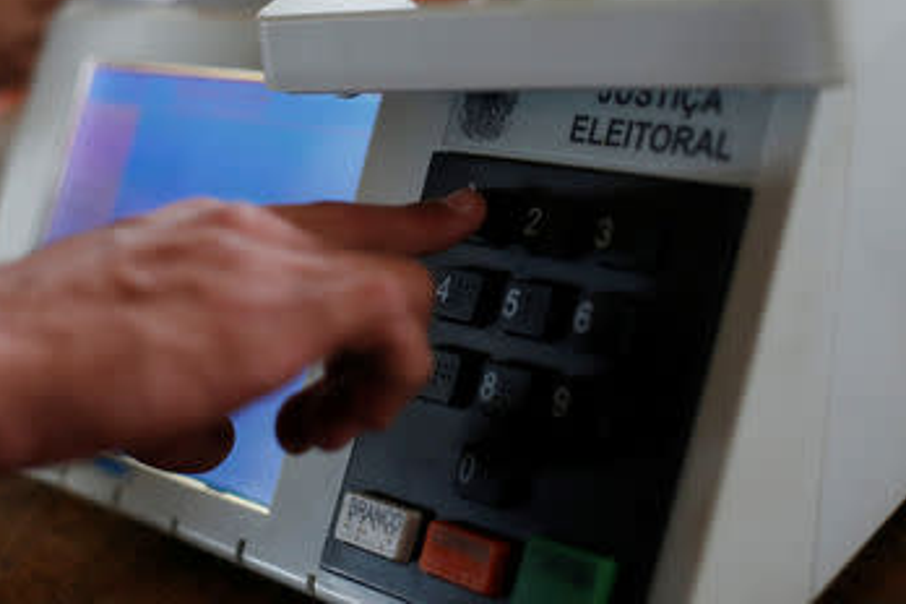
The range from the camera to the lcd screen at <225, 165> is 54.3 centimeters.
